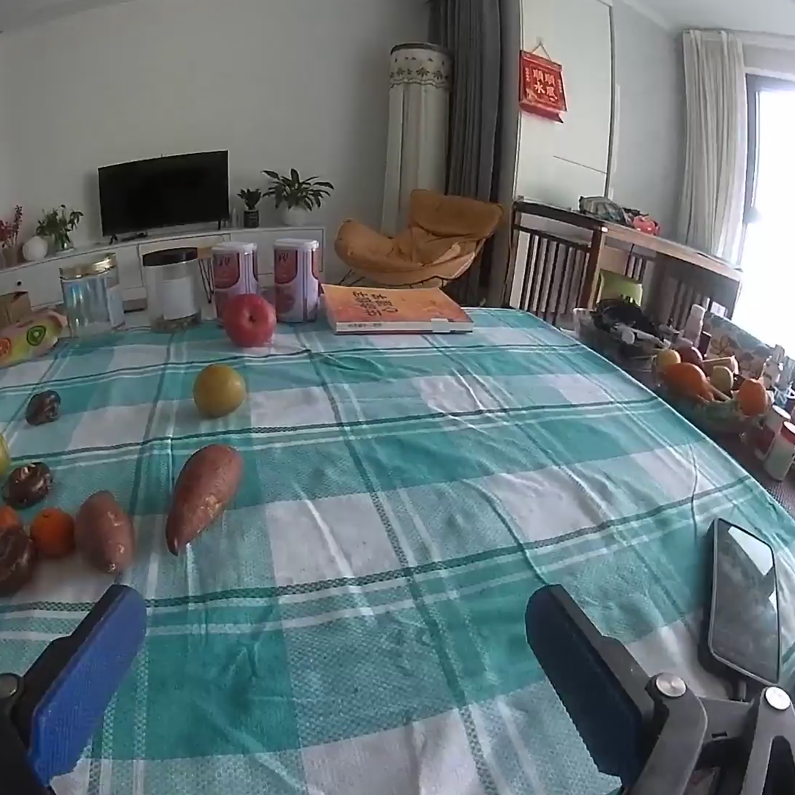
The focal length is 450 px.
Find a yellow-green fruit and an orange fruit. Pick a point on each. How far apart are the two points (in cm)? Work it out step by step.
Yellow-green fruit: pixel (218, 392), depth ~ 39.9 cm
Orange fruit: pixel (52, 531), depth ~ 25.3 cm
Difference across the image ~ 13.5 cm
Depth difference = 39.9 - 25.3 = 14.6 cm
Distance = sqrt(difference across the image**2 + depth difference**2) = sqrt(13.5**2 + 14.6**2) = 19.9 cm
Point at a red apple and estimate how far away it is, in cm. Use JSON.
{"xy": [247, 316], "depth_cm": 53.8}
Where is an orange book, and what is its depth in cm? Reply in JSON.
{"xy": [353, 310], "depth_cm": 62.9}
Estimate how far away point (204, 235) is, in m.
2.56
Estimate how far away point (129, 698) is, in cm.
18.8
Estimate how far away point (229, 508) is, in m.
0.31
